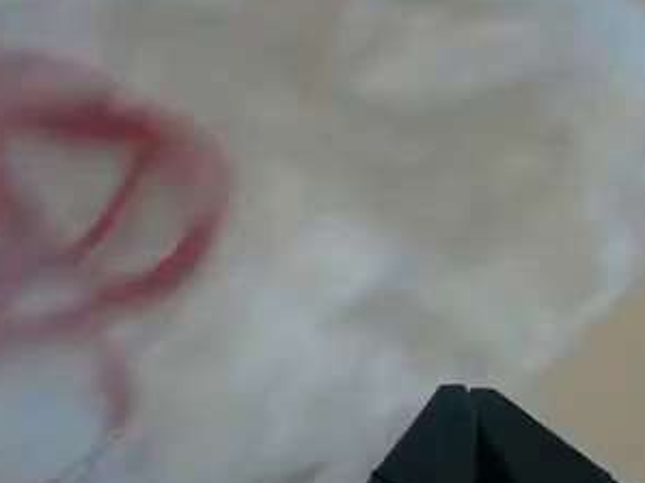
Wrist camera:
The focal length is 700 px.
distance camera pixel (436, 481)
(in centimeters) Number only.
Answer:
7.0
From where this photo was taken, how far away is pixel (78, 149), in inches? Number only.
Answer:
5.1
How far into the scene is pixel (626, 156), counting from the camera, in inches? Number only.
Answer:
5.4
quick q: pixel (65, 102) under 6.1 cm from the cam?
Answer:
no
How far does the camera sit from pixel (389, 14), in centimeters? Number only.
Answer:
14.5
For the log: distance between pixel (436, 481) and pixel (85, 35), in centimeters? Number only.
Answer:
10.8
